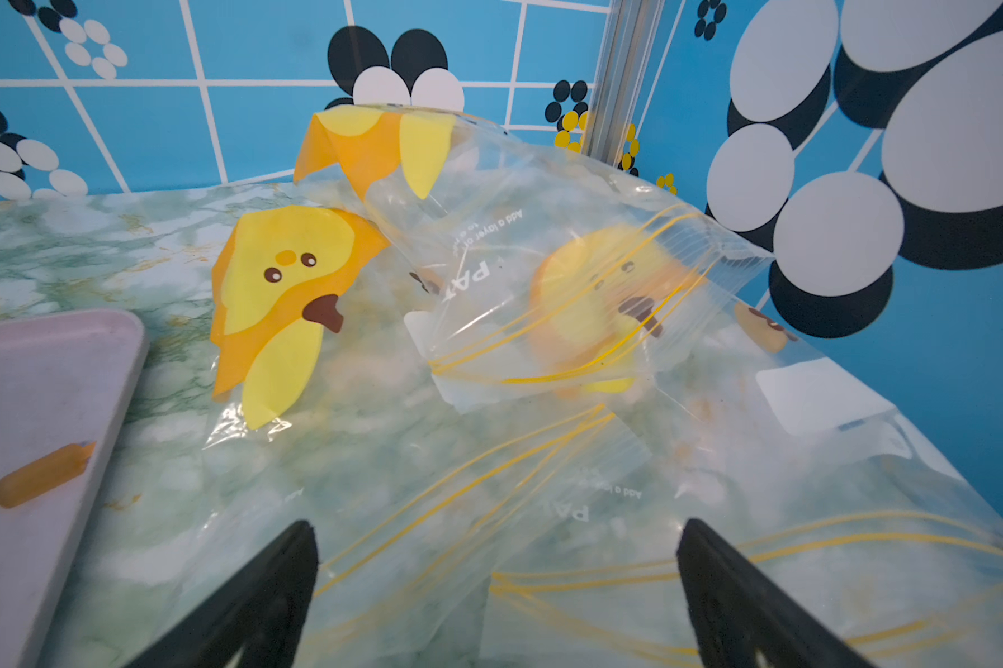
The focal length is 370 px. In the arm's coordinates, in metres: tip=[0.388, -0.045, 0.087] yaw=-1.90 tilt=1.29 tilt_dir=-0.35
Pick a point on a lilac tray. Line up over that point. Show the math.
Lilac tray: pixel (58, 375)
Where the gripper would land: (473, 616)
Offset right in the image: about -0.218 m
Offset up in the image: about 0.087 m
Image right, in the arm's axes = (cos(yaw), sin(yaw)) = (cos(-1.90), sin(-1.90)) = (-0.323, -0.946)
Image up, in the arm's axes = (-sin(yaw), cos(yaw)) = (0.946, -0.323)
Move = offset right * image right + offset up * image up = -0.218 * (-0.323, -0.946) + 0.087 * (0.946, -0.323) = (0.153, 0.178) m
New position = tip + move = (0.388, -0.045) + (0.153, 0.178) = (0.541, 0.133) m
Distance to move = sqrt(0.153^2 + 0.178^2) = 0.235 m
Lined up before moving (within 0.02 m)? 0.235 >= 0.02, so no
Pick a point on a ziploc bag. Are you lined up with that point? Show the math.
Ziploc bag: pixel (833, 508)
Where the gripper would land: (473, 616)
Offset right in the image: about 0.178 m
Offset up in the image: about 0.046 m
Image right, in the arm's axes = (cos(yaw), sin(yaw)) = (cos(-1.90), sin(-1.90)) = (-0.323, -0.946)
Image up, in the arm's axes = (-sin(yaw), cos(yaw)) = (0.946, -0.323)
Move = offset right * image right + offset up * image up = 0.178 * (-0.323, -0.946) + 0.046 * (0.946, -0.323) = (-0.014, -0.183) m
New position = tip + move = (0.388, -0.045) + (-0.014, -0.183) = (0.374, -0.228) m
Distance to move = sqrt((-0.014)^2 + (-0.183)^2) = 0.184 m
Lined up (within 0.02 m)? 0.184 >= 0.02, so no
